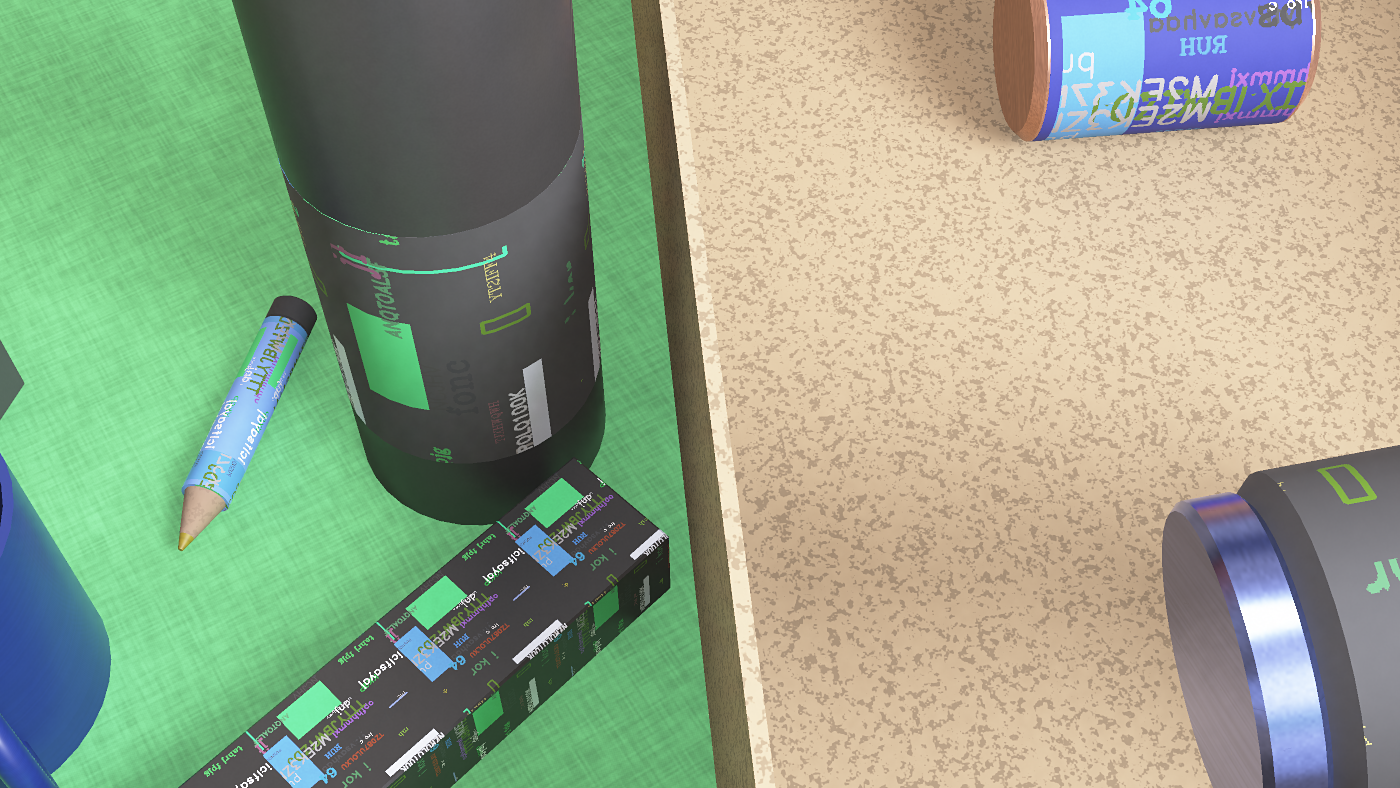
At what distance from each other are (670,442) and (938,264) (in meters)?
0.130

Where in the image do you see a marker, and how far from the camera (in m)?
(244, 415), 0.607 m

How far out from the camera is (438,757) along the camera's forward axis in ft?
1.719

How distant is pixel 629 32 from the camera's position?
74.0 centimetres

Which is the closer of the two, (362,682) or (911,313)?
(362,682)

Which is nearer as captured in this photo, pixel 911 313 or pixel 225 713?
pixel 225 713

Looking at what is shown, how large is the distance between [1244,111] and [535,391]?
0.308 metres

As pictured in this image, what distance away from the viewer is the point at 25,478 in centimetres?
61.2

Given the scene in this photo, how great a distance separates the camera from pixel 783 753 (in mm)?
549

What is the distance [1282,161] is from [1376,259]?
57mm

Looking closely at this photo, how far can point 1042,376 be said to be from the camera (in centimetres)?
63.3

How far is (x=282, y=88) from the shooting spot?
0.441 metres

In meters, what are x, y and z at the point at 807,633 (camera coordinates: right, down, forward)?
(0.036, 0.079, 0.573)

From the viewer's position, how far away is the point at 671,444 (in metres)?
0.620

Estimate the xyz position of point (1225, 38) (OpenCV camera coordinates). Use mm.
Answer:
(197, -133, 646)

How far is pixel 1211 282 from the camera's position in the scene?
2.159ft

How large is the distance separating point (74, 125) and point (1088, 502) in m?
0.433

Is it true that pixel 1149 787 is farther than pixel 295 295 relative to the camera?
No
